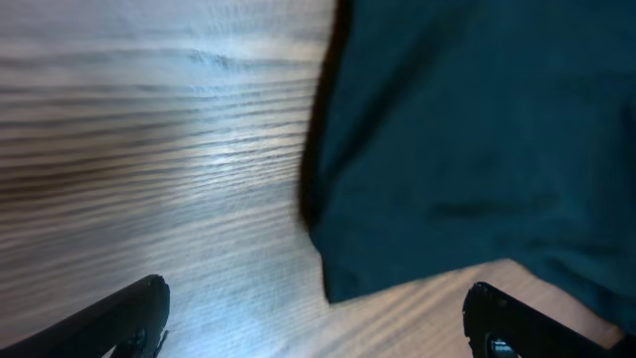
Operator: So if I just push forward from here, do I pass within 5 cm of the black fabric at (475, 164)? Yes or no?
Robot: No.
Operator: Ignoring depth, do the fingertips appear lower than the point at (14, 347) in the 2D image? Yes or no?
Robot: No.
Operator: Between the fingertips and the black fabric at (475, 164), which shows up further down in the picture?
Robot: The fingertips.
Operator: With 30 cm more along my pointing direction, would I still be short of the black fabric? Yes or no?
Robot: No.
